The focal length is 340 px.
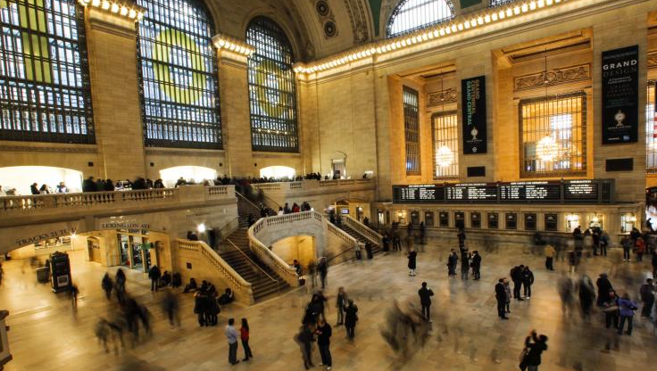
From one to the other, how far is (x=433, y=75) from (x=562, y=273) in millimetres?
20453

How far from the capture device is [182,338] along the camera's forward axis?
9147mm

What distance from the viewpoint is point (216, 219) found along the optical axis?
15.3m

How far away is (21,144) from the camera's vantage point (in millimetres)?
14700

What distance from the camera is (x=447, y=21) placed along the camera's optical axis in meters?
20.0

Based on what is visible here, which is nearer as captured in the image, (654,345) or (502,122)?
(654,345)

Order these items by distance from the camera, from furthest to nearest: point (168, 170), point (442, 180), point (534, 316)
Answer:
1. point (442, 180)
2. point (168, 170)
3. point (534, 316)

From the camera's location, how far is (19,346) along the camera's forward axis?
933 centimetres

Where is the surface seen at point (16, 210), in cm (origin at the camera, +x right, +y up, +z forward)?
(-883, -65, 1039)

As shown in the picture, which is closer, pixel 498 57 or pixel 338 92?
pixel 498 57

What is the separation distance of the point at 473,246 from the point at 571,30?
12580 millimetres

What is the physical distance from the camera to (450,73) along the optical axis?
27188mm

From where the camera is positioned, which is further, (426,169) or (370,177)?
(426,169)

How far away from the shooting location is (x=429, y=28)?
20.8 meters

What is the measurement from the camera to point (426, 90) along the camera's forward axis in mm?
28879

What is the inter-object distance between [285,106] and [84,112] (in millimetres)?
13274

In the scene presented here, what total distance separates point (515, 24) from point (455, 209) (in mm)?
11072

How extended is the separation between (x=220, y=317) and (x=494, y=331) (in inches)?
295

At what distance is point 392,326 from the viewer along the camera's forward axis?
841cm

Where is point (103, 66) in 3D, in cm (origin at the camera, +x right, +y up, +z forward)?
(-1074, 578, 1678)

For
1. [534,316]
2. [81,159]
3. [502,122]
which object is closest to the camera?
[534,316]

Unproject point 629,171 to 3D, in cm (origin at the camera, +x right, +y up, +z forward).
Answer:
(1486, 70, 1578)

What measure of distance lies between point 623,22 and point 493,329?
17.2 meters
